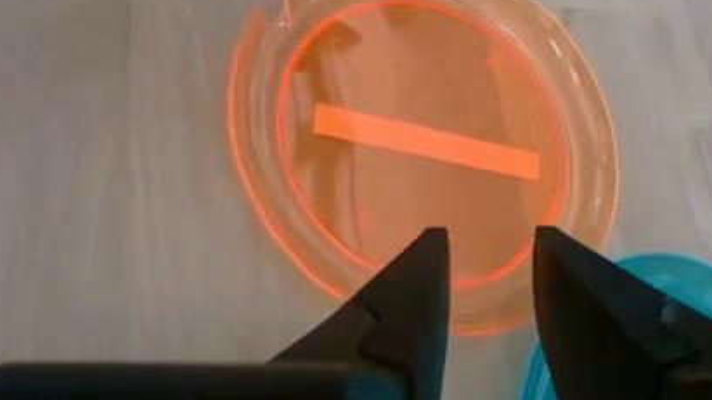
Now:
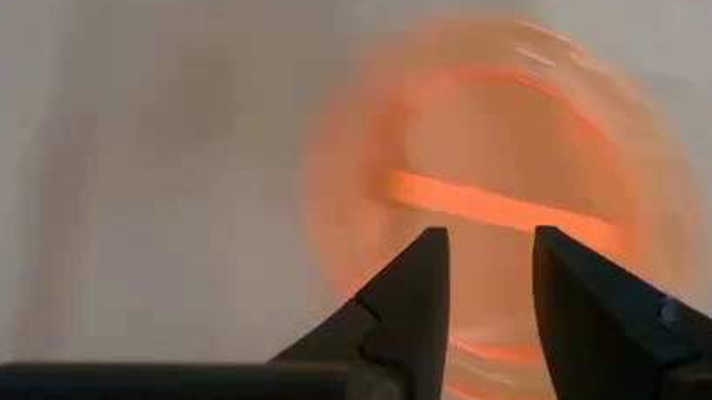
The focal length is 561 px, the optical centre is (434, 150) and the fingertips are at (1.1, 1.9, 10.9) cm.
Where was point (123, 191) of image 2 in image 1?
[16, 125]
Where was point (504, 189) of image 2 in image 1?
[432, 123]
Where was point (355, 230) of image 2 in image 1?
[283, 167]
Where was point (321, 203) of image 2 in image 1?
[242, 138]
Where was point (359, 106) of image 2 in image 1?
[278, 37]
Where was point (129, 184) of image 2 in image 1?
[21, 118]
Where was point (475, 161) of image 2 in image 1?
[402, 96]
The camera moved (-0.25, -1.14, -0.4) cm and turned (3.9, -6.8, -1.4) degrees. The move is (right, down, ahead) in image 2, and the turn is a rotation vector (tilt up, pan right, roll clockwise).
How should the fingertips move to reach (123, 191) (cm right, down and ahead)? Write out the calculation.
In image 1: (16, 125)
Lens distortion: small
Without the rotation = (16, 125) rotated by (-3.9, 6.8, 1.4) degrees = (112, 155)
Shift in y = 155 - 191 = -36 px
Pixels from centre = 155 - 150 = 5 px
Depth = (focal length · move down - pixels from centre · move ahead) / shift = (561 · (-1.14) - 5 · (-0.4)) / (-36) = (-639.54 - (-2)) / (-36) = -637.54 / (-36) = 17.7 cm
Right of the camera = (x - centre x) · depth / focal length = (123 - 434) · 17.7 / 561 = -9.8 cm
Down from the camera = (y - centre y) · depth / focal length = (191 - 150) · 17.7 / 561 = 1.3 cm
Offset = (right, down, depth) - fingertips = (-9.8, 1.3, 17.7) - (1.1, 1.9, 10.9) = (-10.9, -0.6, 6.8) cm
Between the fingers? no
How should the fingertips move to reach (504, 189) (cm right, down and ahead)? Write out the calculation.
In image 1: (432, 123)
Lens distortion: small
Without the rotation = (432, 123) rotated by (-3.9, 6.8, 1.4) degrees = (499, 162)
Shift in y = 162 - 189 = -27 px
Pixels from centre = 162 - 150 = 12 px
Depth = (focal length · move down - pixels from centre · move ahead) / shift = (561 · (-1.14) - 12 · (-0.4)) / (-27) = (-639.54 - (-4.8)) / (-27) = -634.74 / (-27) = 23.5 cm
Right of the camera = (x - centre x) · depth / focal length = (504 - 434) · 23.5 / 561 = 2.9 cm
Down from the camera = (y - centre y) · depth / focal length = (189 - 150) · 23.5 / 561 = 1.6 cm
Offset = (right, down, depth) - fingertips = (2.9, 1.6, 23.5) - (1.1, 1.9, 10.9) = (1.8, -0.3, 12.6) cm
Between the fingers? no
